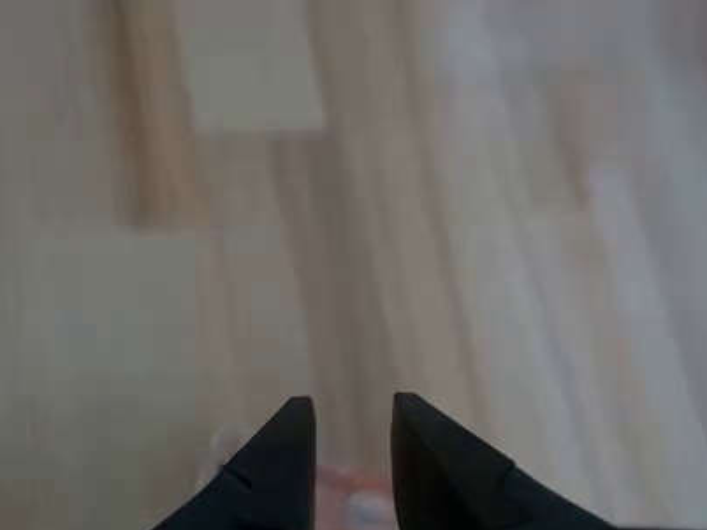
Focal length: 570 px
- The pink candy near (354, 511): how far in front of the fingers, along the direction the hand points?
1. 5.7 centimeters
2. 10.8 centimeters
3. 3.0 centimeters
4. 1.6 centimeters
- 3
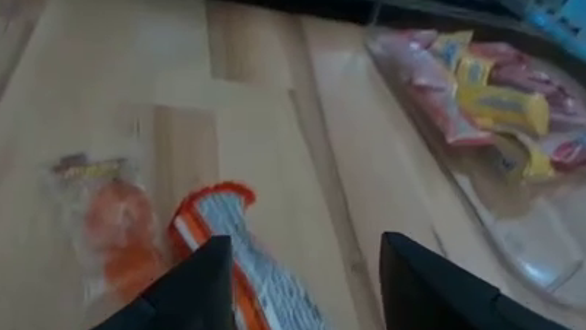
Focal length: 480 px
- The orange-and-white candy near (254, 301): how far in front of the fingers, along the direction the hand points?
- 1.5 centimeters
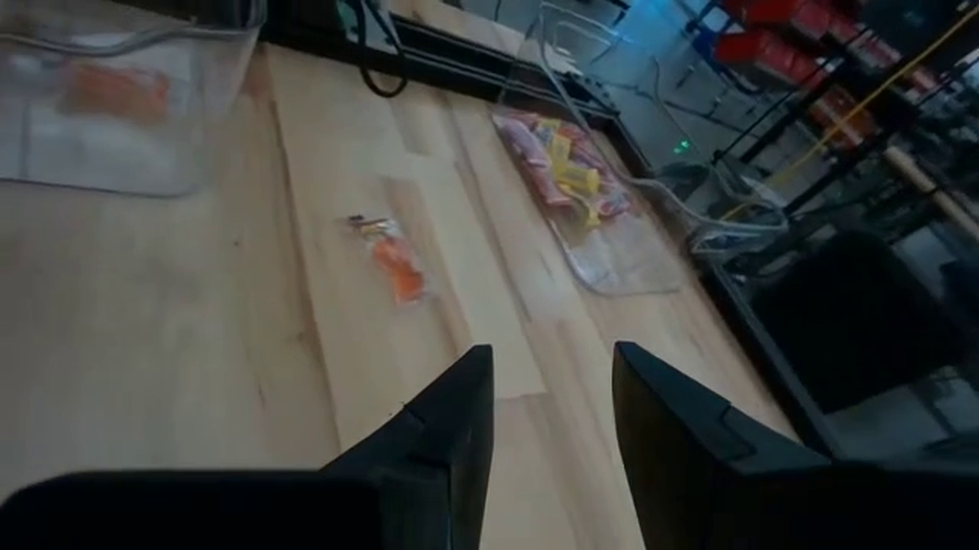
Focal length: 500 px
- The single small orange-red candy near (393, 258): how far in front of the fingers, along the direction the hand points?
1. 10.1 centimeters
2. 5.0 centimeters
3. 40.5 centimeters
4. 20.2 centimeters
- 4
